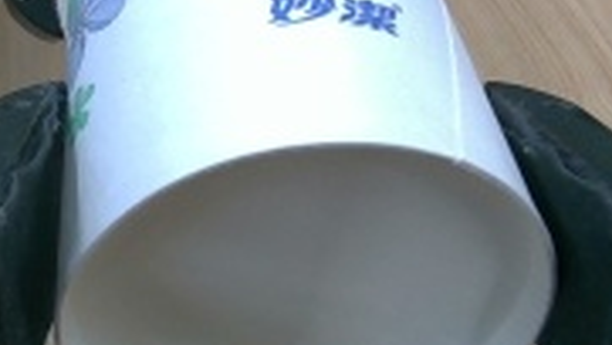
Question: What is the distance between the camera and the surface at (562, 238)? Use a full sentence.
Answer: The distance between the camera and the surface at (562, 238) comes out to 82 millimeters.

Question: closer to camera: the surface at (583, 103) or the surface at (353, 8)? Use a full sentence.
Answer: Between the surface at (353, 8) and the surface at (583, 103), the nearer to the camera turns out to be the surface at (353, 8).

Question: How much distance separates the camera from the surface at (285, 89)? Use a full sentence.
Answer: The scene depth at the surface at (285, 89) is 69 millimeters.

